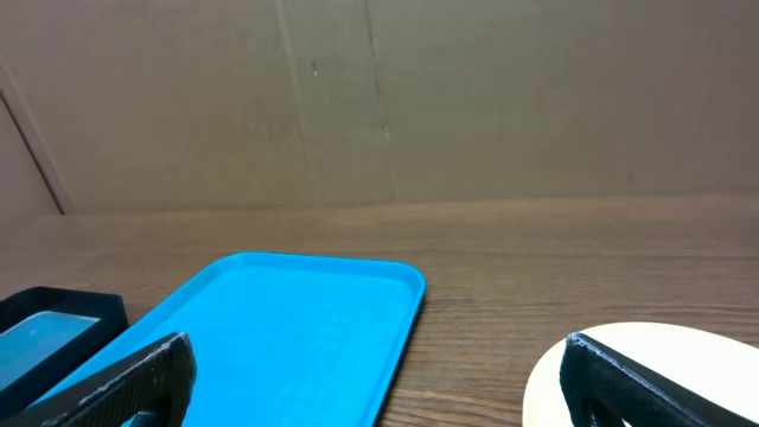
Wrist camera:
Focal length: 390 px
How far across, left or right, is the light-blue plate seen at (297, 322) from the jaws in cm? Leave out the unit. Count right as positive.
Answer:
-8.4
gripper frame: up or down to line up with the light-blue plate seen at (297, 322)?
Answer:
down
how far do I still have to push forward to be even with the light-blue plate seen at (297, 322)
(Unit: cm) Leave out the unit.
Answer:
24.4
